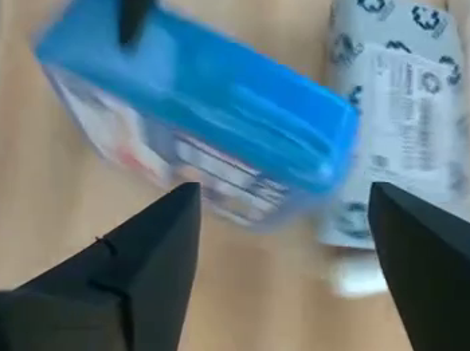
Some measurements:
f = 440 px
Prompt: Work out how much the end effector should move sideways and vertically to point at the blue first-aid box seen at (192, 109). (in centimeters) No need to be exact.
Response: 3 cm to the left, then 1 cm up

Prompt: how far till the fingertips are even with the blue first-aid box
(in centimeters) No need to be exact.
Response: roughly 6 cm

